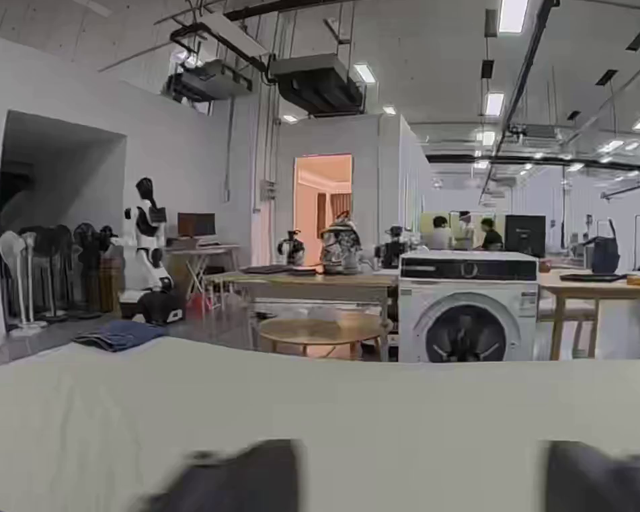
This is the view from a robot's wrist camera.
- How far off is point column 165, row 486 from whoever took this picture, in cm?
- 51.7 cm
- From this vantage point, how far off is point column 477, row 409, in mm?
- 728 mm
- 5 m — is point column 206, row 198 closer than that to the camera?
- no
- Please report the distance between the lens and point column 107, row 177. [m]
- 5.135 m
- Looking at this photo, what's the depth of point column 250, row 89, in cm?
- 648.2 cm
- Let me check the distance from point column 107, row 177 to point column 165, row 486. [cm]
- 566.1 cm
